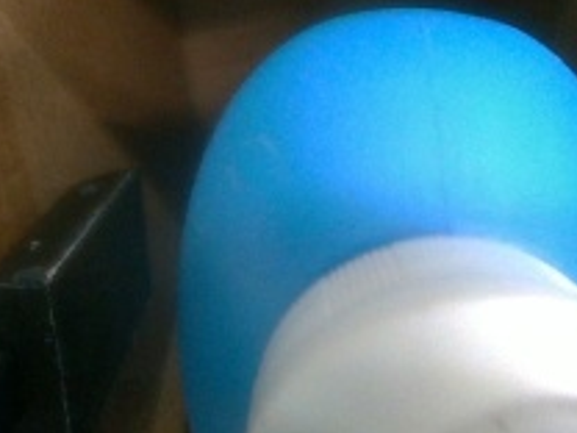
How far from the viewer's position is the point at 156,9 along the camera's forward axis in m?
0.181

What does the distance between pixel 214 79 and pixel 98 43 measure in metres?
0.096

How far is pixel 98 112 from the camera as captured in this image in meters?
0.108

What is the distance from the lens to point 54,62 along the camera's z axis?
104 mm

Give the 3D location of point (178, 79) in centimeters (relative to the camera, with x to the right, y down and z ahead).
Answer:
(-3.6, -4.6, 19.6)

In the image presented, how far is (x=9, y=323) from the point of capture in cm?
6.5

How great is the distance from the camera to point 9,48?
89mm

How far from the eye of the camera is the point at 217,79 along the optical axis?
0.717 feet

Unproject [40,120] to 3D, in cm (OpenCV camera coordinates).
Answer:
(-3.5, -1.4, 8.4)

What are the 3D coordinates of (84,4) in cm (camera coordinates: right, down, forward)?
(-4.3, -4.5, 12.3)

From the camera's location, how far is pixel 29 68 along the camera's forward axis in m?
0.094

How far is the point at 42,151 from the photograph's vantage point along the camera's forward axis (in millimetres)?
83

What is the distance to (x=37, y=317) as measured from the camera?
0.213ft
